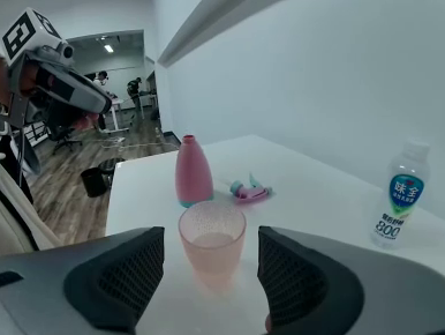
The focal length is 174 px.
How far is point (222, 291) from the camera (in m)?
0.19
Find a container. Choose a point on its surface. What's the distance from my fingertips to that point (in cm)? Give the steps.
Where the fingertips would meet: pixel (196, 227), depth ≈ 10.7 cm
Container: pixel (192, 171), depth ≈ 34.6 cm
Forward = object depth - fingertip depth = 34.6 - 10.7 = 23.9 cm
Right of the fingertips ≈ -2.4 cm
Down from the fingertips ≈ 0.0 cm
Straight-line distance = sqrt(forward^2 + right^2 + down^2) = sqrt(23.9^2 + (-2.4)^2 + 0.0^2) = 24.0 cm
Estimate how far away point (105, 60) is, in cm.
443.2
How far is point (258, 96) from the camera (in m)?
0.81
